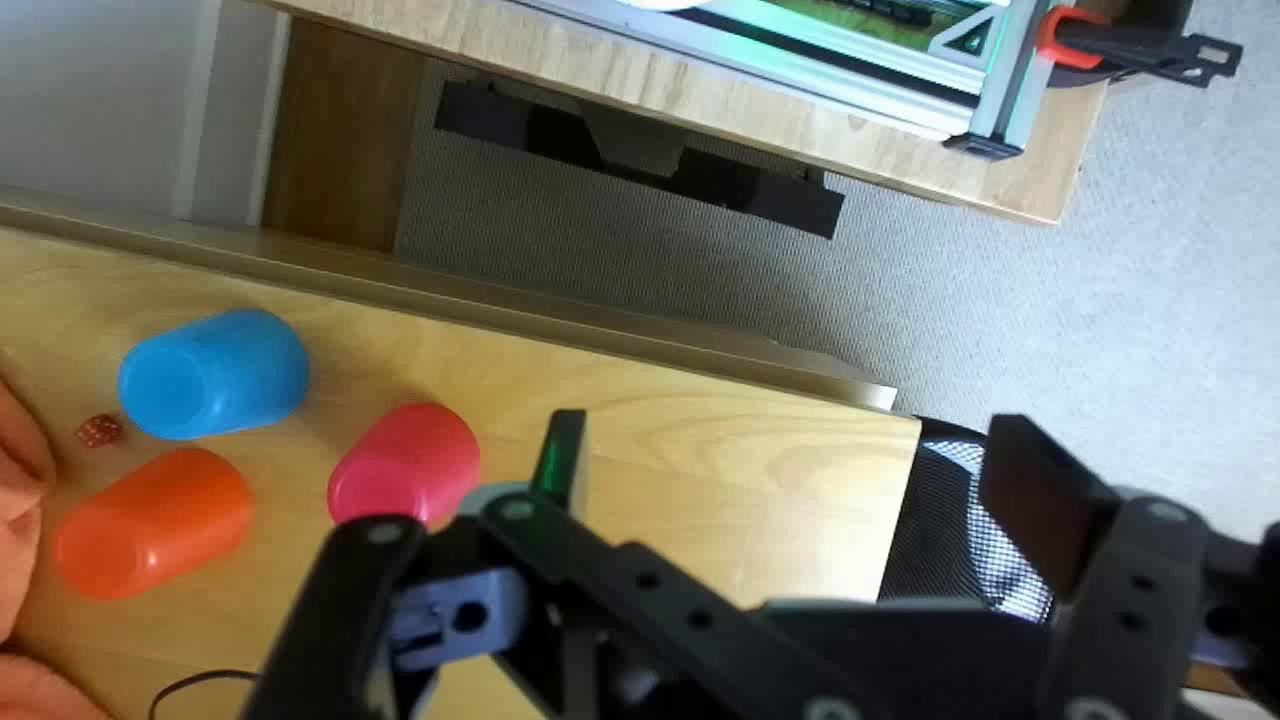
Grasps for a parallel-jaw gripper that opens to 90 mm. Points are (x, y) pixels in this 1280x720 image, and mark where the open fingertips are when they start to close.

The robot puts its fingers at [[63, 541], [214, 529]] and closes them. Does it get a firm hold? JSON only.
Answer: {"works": true}

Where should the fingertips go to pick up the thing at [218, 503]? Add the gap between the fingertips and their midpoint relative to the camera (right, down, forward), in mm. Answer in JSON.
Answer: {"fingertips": [[136, 463], [151, 606]], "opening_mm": 86, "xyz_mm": [-286, 99, 420]}

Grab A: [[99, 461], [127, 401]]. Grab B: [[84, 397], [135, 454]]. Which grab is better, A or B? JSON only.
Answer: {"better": "A", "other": "blocked"}

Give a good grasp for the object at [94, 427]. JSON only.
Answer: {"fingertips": [[105, 452], [112, 402]]}

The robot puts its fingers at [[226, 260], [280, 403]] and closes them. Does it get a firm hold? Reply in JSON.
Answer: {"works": false, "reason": "slips"}

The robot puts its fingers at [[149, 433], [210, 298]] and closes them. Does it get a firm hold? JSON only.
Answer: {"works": true}

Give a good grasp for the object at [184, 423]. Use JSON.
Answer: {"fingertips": [[184, 308], [236, 449]]}

